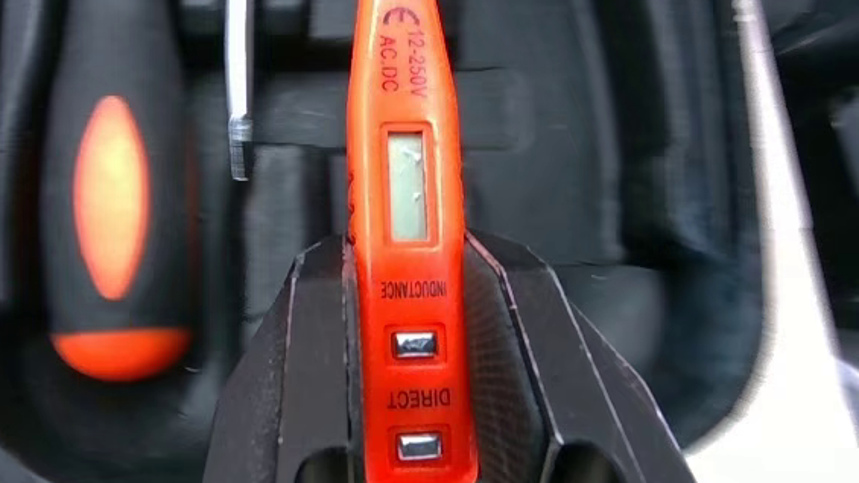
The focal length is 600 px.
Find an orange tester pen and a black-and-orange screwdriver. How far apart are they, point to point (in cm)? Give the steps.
Orange tester pen: pixel (406, 214), depth ≈ 9.1 cm
Black-and-orange screwdriver: pixel (116, 169), depth ≈ 10.2 cm
Difference in the image plane ≈ 5.0 cm
Depth difference = 10.2 − 9.1 = 1.1 cm
Total distance = √(difference in the image plane² + depth difference²) = √(5.0² + 1.1²) = 5.1 cm
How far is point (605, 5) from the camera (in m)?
0.14
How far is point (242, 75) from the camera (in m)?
0.12
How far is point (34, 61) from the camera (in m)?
0.11
